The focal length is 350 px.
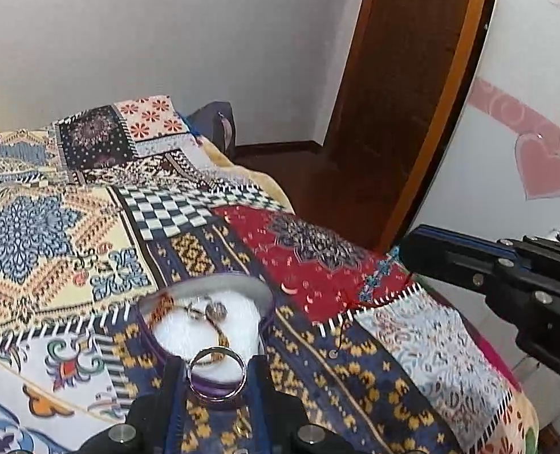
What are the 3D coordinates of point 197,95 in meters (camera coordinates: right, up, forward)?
(-0.370, 0.641, 1.577)

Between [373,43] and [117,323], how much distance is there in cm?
206.7

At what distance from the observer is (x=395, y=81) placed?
1.767 m

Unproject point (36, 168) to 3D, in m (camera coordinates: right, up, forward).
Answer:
(-0.378, 0.108, 0.456)

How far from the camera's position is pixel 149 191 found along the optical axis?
395 mm

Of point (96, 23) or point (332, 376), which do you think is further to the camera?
point (96, 23)

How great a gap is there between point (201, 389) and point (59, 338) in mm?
120

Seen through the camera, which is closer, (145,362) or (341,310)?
(145,362)

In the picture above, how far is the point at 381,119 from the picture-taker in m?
1.900

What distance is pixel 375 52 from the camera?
71.48 inches

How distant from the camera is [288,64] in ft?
5.977

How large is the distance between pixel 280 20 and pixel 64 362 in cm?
184.9

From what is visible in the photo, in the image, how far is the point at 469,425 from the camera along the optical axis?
0.695 ft

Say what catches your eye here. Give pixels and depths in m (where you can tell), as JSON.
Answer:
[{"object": "bed", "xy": [35, 254], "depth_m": 0.260}, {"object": "silver ring", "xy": [216, 372]}, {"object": "white dish", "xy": [211, 323], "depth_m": 0.239}]

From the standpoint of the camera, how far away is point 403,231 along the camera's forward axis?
51.22 inches

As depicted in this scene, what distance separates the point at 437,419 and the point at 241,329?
6.43 inches

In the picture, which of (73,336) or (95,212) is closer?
(73,336)

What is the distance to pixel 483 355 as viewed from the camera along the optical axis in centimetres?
30.0
